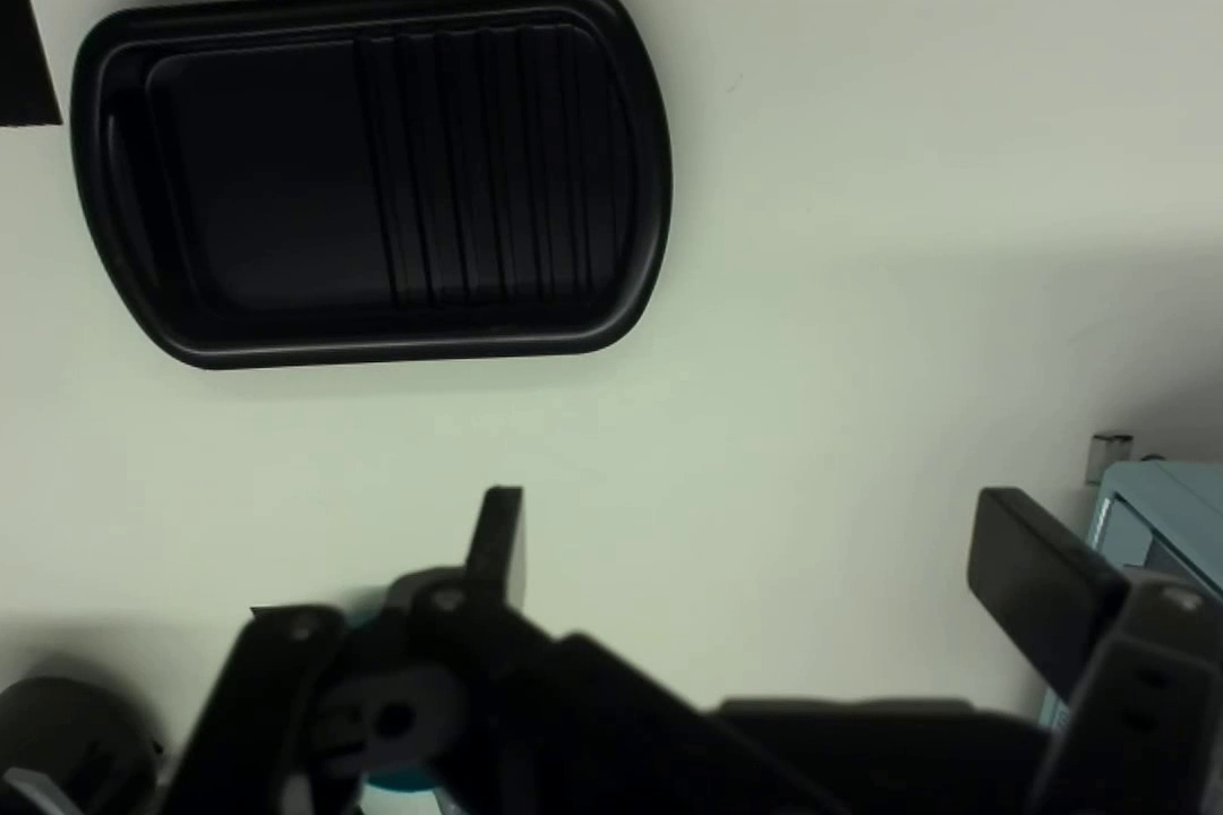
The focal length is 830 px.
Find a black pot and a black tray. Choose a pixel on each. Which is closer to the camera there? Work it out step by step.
Black pot: pixel (53, 729), depth ≈ 45.5 cm
Black tray: pixel (365, 182), depth ≈ 38.0 cm
Comparison: 38.0 < 45.5
Closer to the camera: black tray
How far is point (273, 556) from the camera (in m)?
0.462
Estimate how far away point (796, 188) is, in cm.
36.9
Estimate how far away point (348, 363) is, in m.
0.416
